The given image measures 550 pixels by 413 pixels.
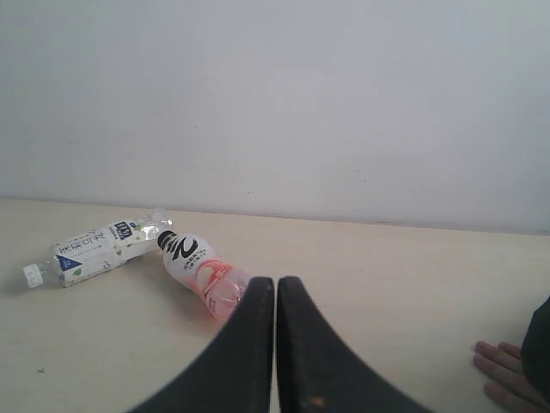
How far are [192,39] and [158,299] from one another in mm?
395

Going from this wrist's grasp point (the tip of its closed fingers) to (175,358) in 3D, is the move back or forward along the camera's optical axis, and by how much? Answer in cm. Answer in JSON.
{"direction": "forward", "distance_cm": 37.8}

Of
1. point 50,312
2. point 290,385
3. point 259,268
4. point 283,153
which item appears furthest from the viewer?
point 283,153

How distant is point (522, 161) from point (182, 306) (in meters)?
0.589

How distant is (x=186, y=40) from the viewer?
0.665 m

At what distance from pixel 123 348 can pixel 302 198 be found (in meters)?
0.402

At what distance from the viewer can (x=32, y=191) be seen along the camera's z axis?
0.839 metres

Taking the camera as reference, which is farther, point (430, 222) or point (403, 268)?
point (430, 222)

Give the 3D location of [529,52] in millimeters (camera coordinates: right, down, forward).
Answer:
(375, -202, 626)

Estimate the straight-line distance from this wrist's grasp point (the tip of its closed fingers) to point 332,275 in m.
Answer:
0.538

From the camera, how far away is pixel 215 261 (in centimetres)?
56.4

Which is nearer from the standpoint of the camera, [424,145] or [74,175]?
[424,145]

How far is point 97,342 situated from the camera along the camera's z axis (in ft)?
1.697

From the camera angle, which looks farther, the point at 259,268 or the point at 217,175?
the point at 217,175

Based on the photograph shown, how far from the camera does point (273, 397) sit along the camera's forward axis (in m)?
0.447

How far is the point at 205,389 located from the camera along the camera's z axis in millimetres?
66

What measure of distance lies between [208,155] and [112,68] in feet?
0.690

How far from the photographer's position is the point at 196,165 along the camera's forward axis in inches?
30.49

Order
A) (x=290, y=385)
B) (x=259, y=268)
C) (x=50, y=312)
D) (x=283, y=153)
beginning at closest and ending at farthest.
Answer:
(x=290, y=385) < (x=50, y=312) < (x=259, y=268) < (x=283, y=153)

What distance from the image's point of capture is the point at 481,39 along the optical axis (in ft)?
2.048

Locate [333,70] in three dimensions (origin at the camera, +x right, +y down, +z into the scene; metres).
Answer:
(0.095, -0.188, 0.665)

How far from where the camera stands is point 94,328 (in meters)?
0.537

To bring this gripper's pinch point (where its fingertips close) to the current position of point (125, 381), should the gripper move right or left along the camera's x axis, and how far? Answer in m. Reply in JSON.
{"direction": "left", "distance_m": 0.163}

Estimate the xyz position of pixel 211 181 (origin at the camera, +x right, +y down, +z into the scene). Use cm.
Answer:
(-11.5, -1.5, 78.9)

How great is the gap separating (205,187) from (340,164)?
25.4 cm

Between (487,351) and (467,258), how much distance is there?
21.1cm

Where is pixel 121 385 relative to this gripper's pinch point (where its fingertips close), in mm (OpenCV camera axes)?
(-167, 178, 345)
